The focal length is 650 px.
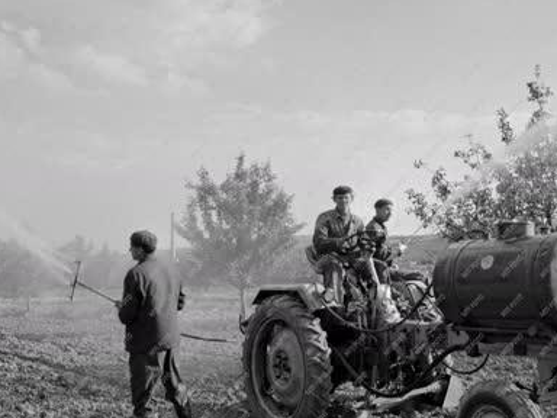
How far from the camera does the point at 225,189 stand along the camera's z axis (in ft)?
68.5

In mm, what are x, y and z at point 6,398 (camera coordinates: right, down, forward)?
(-3364, 2345, 8180)

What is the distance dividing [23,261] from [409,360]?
3286 centimetres

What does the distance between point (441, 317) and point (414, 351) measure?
0.41 metres

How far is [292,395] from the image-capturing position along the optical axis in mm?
6491

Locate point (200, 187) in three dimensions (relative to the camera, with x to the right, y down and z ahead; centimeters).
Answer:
(-247, -67, 2093)

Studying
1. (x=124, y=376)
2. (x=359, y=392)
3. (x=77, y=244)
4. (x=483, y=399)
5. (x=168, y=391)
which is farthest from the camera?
(x=77, y=244)

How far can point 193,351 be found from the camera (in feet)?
46.8

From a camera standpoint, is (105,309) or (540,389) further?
(105,309)

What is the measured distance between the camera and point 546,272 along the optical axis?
4.55m

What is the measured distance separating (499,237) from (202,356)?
932 centimetres

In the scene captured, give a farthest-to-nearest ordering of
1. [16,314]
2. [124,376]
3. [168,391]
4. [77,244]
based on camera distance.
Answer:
[77,244] → [16,314] → [124,376] → [168,391]

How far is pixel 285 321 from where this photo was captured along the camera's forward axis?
22.1ft

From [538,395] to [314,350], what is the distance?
198 centimetres

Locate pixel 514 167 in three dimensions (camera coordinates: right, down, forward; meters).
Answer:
(3.86, -0.67, 10.60)

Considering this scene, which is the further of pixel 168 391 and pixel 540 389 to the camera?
pixel 168 391

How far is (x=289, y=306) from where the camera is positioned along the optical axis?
6.47 m

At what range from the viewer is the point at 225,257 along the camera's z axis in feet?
68.6

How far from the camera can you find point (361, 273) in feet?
21.3

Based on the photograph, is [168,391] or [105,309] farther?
[105,309]

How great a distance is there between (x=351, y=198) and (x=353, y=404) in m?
2.13

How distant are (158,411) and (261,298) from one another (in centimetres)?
174

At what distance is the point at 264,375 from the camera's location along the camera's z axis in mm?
7005
